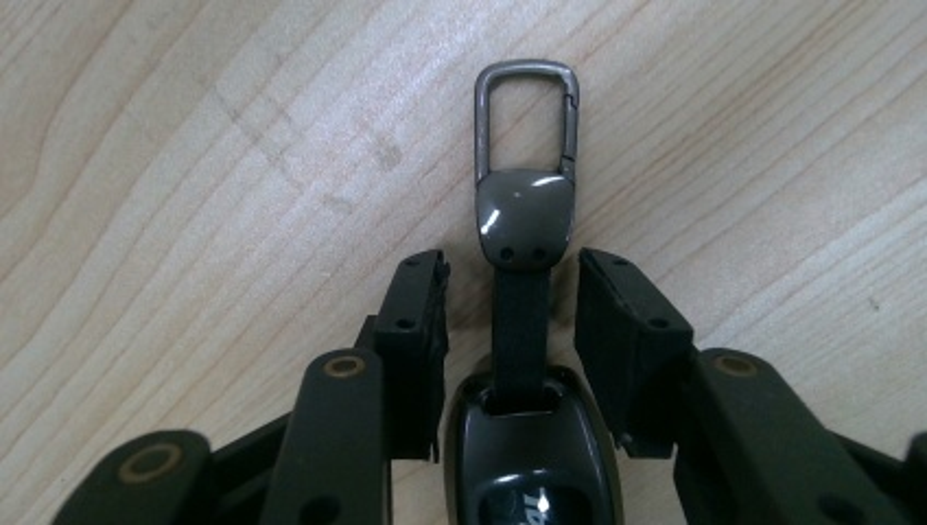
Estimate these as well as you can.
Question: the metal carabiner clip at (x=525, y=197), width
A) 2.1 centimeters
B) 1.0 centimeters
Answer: A)

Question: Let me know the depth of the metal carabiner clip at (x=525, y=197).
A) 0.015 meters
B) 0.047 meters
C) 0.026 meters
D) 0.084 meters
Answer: D)

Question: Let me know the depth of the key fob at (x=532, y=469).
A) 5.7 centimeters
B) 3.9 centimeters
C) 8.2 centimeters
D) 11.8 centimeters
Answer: C)

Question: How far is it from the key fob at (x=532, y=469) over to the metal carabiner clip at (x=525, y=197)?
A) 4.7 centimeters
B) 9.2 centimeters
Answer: A)

